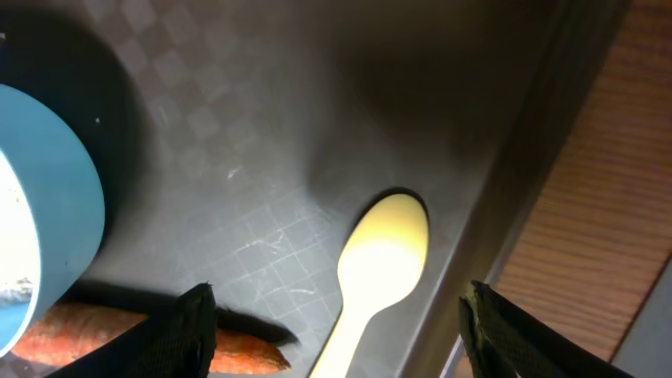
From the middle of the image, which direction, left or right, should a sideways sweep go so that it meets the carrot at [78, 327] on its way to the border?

Left.

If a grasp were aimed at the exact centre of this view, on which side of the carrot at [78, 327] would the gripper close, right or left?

Right.

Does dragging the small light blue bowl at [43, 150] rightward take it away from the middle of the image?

No.

